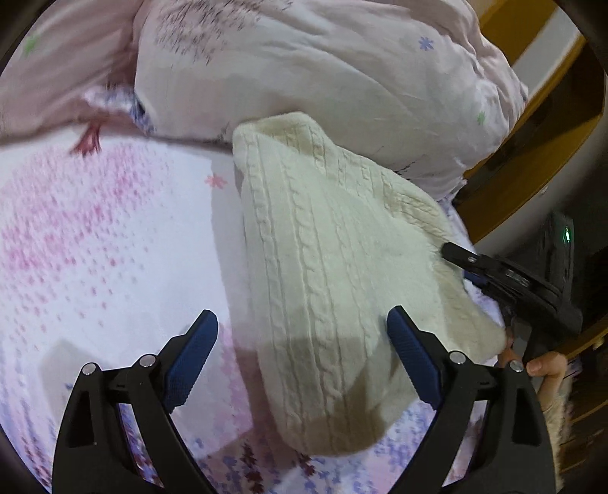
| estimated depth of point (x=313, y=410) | 9.0 centimetres |
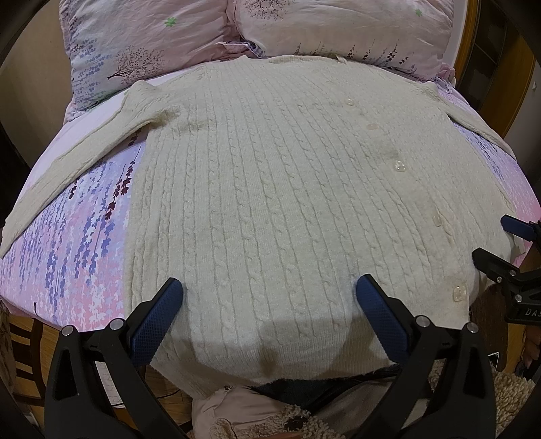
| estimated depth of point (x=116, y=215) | 14.4 centimetres |
